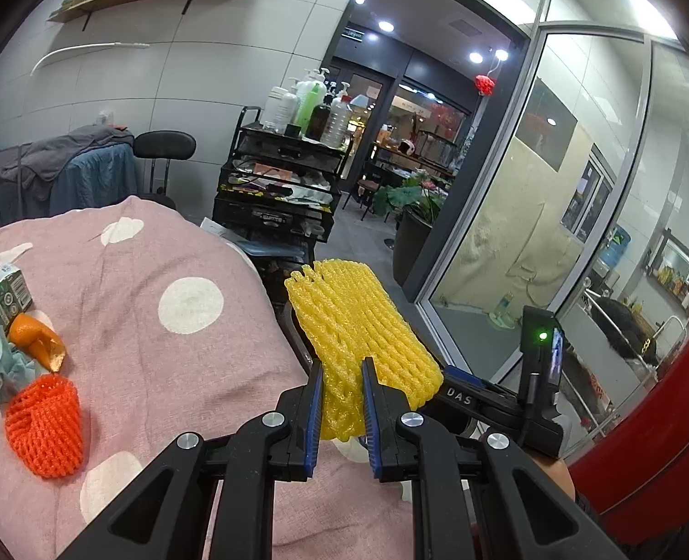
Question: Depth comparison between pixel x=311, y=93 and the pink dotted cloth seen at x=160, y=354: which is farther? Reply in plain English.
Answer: Probably pixel x=311, y=93.

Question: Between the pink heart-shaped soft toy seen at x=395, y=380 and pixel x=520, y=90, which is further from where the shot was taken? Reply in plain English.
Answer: This image doesn't seem to have a pink heart-shaped soft toy in it.

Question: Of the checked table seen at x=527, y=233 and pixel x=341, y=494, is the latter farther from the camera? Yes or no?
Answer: I'd need a view that shows the checked table, and this one doesn't.

